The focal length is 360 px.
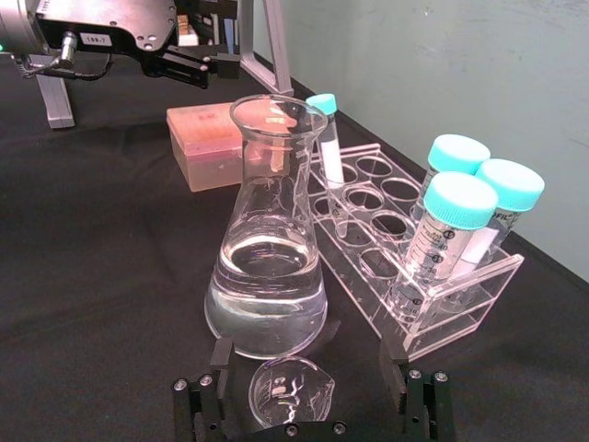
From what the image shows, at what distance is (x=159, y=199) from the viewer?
13.86 inches

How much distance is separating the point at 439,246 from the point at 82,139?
0.41 meters

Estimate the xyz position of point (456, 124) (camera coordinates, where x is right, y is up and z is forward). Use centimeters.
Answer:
(36.5, 21.7, 80.2)

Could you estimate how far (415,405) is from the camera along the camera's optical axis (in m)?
0.12

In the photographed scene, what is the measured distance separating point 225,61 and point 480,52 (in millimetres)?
637

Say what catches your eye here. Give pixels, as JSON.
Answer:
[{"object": "beaker", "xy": [285, 391]}]

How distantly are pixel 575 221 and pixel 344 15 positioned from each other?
0.78 m

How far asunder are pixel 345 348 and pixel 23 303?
0.744 ft

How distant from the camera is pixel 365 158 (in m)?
0.32

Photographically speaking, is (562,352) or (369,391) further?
(562,352)

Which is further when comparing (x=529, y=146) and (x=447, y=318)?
(x=529, y=146)

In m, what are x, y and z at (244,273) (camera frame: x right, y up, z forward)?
(-0.028, -0.029, 0.207)

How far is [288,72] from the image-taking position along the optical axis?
560mm

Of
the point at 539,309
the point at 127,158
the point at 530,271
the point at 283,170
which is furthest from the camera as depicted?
the point at 127,158

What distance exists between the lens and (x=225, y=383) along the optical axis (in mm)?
132

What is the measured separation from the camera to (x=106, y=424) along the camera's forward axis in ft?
0.65

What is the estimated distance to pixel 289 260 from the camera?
0.21 m

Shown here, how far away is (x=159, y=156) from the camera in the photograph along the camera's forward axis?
16.17 inches
